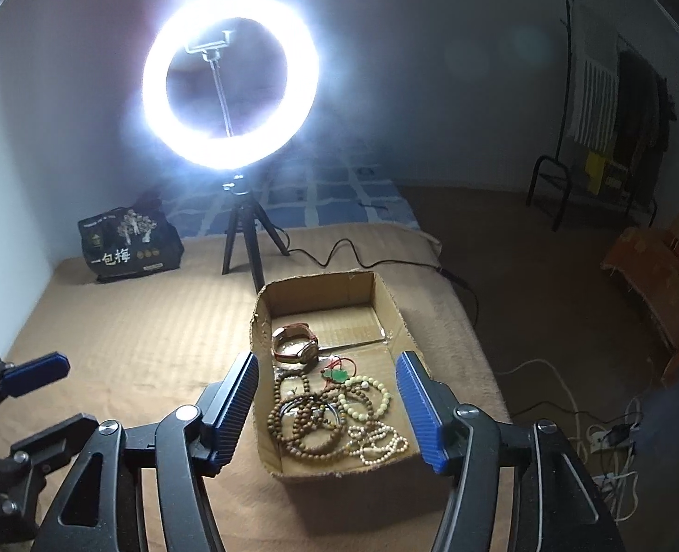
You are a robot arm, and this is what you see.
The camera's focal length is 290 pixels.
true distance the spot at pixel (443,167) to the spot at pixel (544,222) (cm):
73
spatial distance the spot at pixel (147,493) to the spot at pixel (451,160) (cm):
195
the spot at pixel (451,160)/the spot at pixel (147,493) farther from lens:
spot at pixel (451,160)
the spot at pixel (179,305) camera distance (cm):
44
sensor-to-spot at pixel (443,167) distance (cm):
163
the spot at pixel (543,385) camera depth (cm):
63
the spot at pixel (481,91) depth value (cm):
130
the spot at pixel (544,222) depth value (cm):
140
